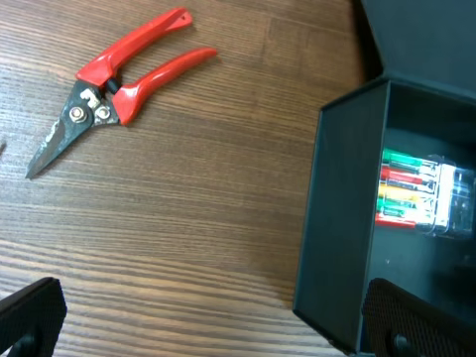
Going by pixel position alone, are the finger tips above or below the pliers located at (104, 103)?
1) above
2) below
2

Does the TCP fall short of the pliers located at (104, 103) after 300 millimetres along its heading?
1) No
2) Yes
1

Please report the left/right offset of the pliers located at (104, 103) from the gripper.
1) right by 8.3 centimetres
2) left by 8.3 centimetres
2

